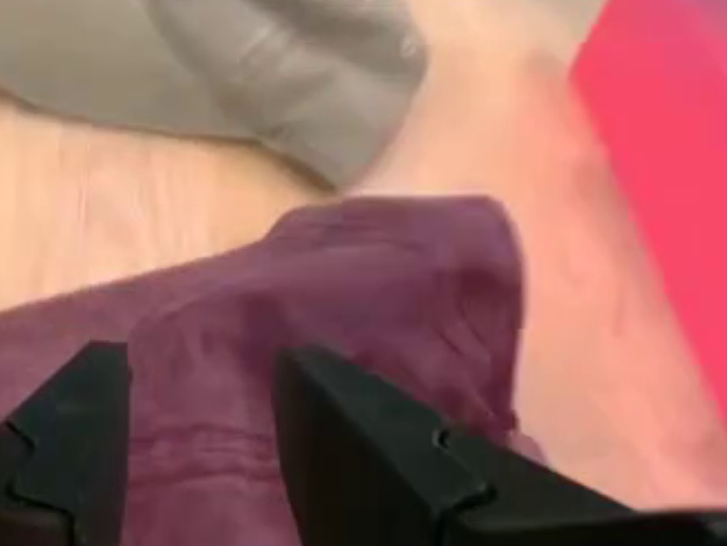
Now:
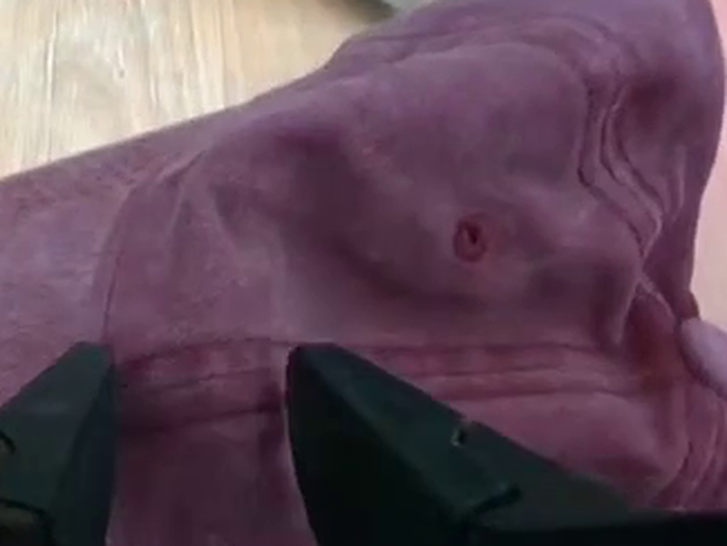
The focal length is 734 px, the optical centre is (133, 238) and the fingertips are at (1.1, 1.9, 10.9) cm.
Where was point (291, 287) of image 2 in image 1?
[248, 395]
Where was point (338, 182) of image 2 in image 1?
[280, 326]
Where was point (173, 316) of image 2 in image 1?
[170, 410]
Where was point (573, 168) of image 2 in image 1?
[430, 326]
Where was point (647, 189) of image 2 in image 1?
[481, 340]
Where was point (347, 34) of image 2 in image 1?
[294, 205]
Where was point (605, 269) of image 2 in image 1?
[451, 393]
